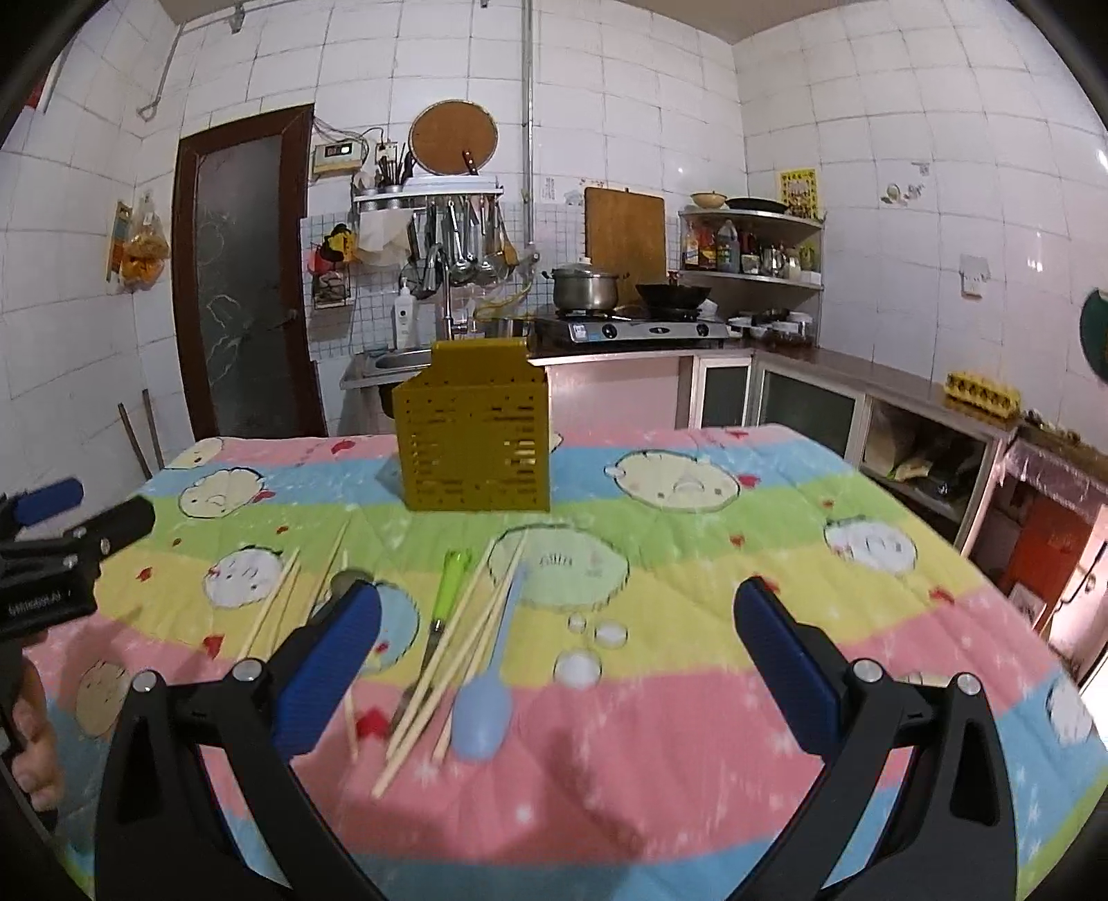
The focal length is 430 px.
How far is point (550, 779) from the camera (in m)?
0.168
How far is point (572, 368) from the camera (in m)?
1.360
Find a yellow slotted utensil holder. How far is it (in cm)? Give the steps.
Position in the image: (475, 423)
Opposite edges: (395, 426), (549, 424)
Size in the image = √((549 - 395)² + (426 - 424)²) = 154 px
True size ≈ 15.1 cm
Depth = focal length × true size / size in the image = 430 × 15.1 / 154 = 42.2 cm
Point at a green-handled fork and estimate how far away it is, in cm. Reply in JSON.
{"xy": [443, 610], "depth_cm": 28.7}
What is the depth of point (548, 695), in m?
0.220
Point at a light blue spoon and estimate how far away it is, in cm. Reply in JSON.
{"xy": [484, 701], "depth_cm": 21.1}
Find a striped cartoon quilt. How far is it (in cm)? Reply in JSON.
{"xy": [692, 601], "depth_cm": 28.8}
